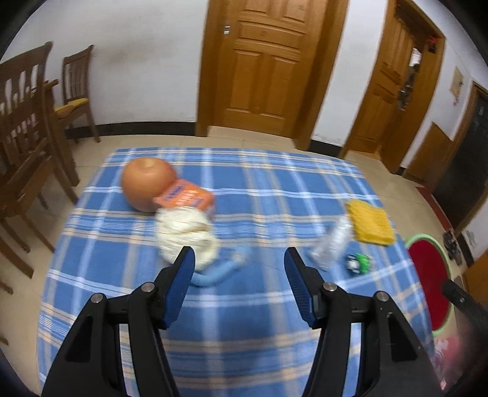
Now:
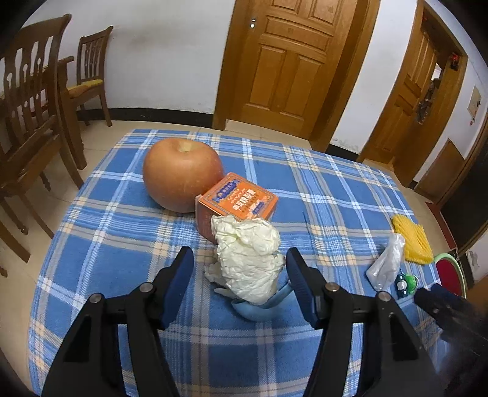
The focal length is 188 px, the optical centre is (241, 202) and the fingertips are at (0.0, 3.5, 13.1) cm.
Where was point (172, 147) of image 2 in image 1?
[138, 165]
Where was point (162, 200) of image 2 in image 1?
[135, 204]
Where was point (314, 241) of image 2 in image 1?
[256, 227]
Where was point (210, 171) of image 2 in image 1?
[165, 180]
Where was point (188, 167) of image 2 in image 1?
[149, 178]
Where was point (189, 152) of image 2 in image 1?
[150, 167]
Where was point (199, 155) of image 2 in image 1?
[157, 169]
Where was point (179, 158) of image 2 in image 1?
[143, 173]
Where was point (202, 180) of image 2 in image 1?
[159, 186]
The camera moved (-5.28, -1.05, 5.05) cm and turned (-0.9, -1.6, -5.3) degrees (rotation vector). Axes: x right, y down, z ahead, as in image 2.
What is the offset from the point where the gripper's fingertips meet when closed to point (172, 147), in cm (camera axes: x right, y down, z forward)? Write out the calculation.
Same point in image 1: (138, 165)
Lens distortion: too large to triangulate
Depth by eye ≈ 14.2 cm
Right of the camera ≈ -5.7 cm
Down from the camera ≈ -4.5 cm
Offset = (right, down, depth) - fingertips = (-5.7, -4.5, 14.2) - (0.0, 3.5, 13.1) = (-5.7, -8.0, 1.1) cm
Between the fingers? no
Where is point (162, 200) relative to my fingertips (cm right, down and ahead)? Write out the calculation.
Same point in image 1: (135, 204)
Lens distortion: too large to triangulate
Depth by eye ≈ 14.8 cm
Right of the camera ≈ -6.6 cm
Down from the camera ≈ -0.1 cm
Offset = (right, down, depth) - fingertips = (-6.6, -0.1, 14.8) - (0.0, 3.5, 13.1) = (-6.6, -3.6, 1.7) cm
Between the fingers? no
